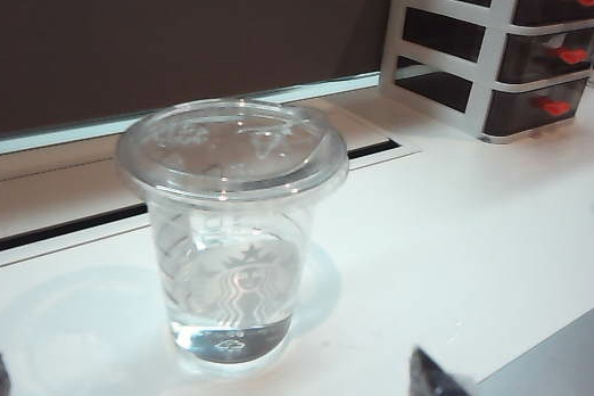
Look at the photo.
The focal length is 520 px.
Q: Looking down the gripper's axis, how far ahead of the tips is the cup at (230, 174)? Answer in cm. Tell me briefly.
A: 10.5 centimetres.
Q: Tell me if the tool tip is pointed at the cup at (230, 174) with no more than 4 centimetres of miss. (Y/N)
A: Y
